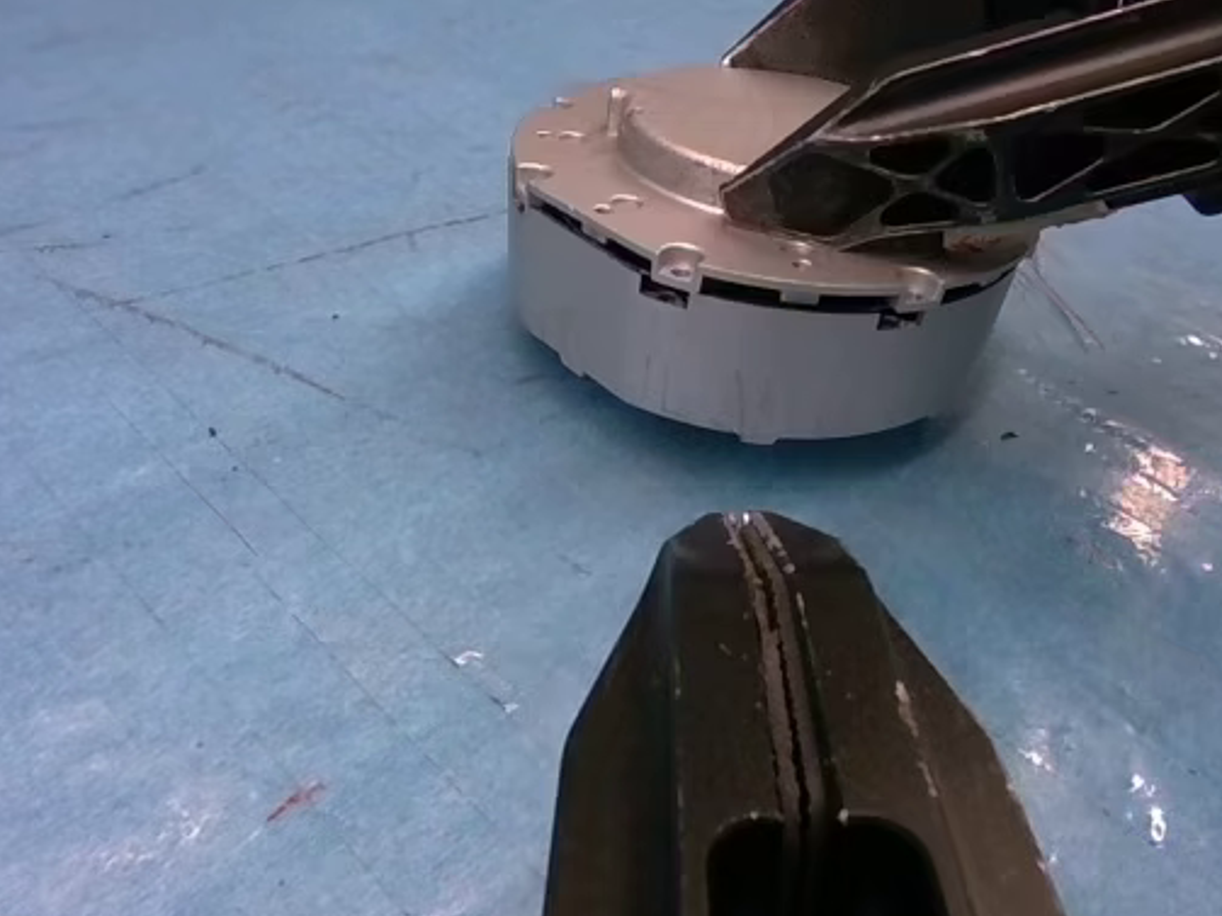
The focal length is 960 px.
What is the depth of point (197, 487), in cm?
15.4
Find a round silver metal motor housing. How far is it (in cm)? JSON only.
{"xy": [722, 326], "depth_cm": 14.6}
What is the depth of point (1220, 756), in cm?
13.8
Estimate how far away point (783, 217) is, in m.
0.145
